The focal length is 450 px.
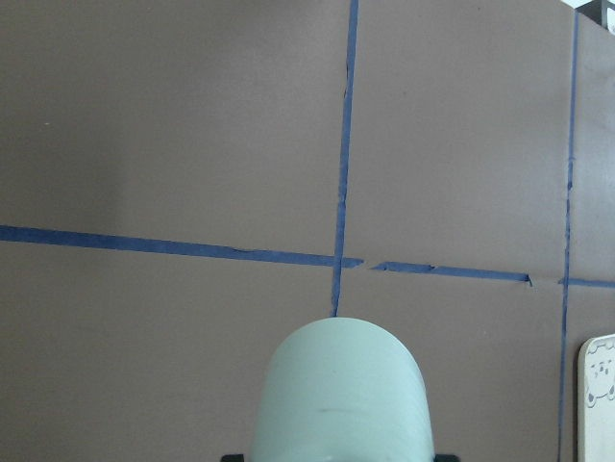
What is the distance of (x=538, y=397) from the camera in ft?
1.94

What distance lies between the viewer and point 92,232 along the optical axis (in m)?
0.33

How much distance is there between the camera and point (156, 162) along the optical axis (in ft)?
1.15

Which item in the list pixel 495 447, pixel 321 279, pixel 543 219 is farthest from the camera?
pixel 543 219

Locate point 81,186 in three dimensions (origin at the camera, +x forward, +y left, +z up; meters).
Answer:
(0.322, 0.164, 0.034)

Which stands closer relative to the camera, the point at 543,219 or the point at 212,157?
the point at 212,157

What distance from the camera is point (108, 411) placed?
326 millimetres

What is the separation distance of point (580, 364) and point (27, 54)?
743mm

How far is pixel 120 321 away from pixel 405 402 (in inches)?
9.76

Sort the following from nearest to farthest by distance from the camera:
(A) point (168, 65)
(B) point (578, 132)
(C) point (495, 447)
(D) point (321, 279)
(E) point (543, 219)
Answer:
(A) point (168, 65) → (D) point (321, 279) → (C) point (495, 447) → (E) point (543, 219) → (B) point (578, 132)

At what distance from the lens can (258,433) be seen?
151 mm

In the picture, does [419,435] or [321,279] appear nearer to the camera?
[419,435]

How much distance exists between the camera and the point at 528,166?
59.6cm

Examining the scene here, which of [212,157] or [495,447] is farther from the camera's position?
[495,447]

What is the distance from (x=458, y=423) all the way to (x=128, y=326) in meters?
0.39

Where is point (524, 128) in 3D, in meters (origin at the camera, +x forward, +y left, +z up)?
(0.594, -0.287, 0.140)

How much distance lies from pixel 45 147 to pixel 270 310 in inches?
8.44

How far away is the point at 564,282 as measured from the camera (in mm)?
633

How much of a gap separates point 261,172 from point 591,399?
60.5 centimetres

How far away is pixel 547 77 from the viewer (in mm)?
624

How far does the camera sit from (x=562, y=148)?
639mm

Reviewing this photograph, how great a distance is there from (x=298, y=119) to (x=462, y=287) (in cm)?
27.6

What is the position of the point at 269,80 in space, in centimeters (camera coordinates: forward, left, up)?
(40.2, 3.5, 13.8)
